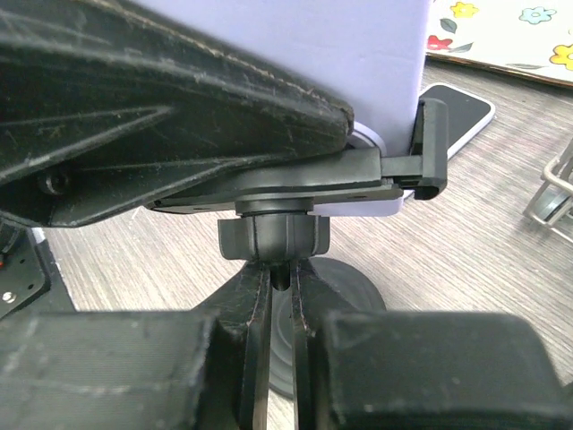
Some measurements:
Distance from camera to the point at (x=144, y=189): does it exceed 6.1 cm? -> yes
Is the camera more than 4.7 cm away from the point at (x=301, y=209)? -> yes
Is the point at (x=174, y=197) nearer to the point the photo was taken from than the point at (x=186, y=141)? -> no
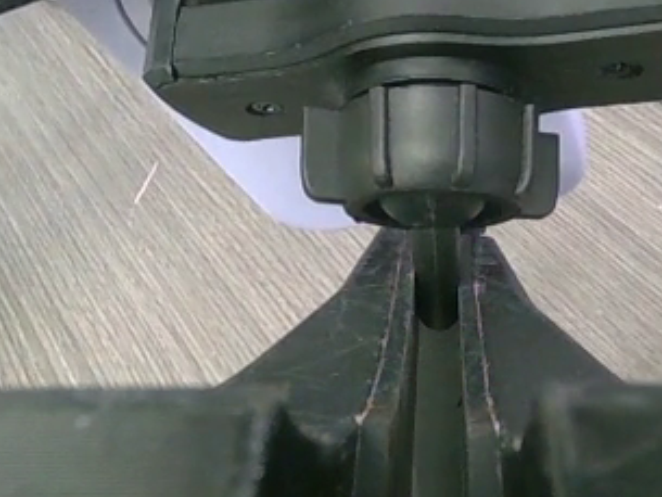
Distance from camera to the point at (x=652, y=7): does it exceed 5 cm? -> yes
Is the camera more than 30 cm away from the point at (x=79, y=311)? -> yes
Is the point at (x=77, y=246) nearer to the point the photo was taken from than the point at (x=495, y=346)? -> no
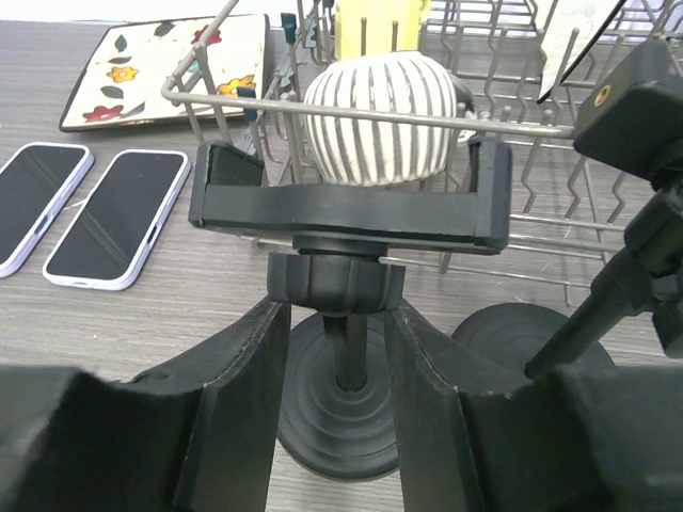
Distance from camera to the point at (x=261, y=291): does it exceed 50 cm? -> no
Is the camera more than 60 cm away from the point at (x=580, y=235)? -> no
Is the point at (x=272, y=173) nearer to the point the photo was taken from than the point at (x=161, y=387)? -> no
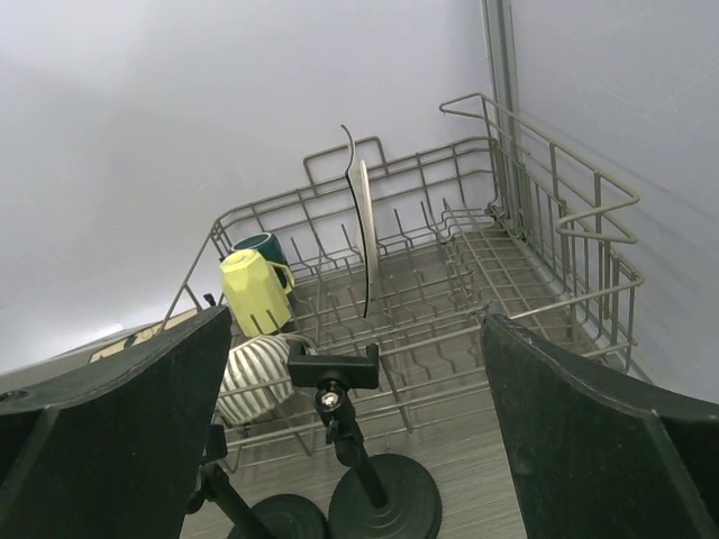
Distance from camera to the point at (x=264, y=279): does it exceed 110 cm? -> no
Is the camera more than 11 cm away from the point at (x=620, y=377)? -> no
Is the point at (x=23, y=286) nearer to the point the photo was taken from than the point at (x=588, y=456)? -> no
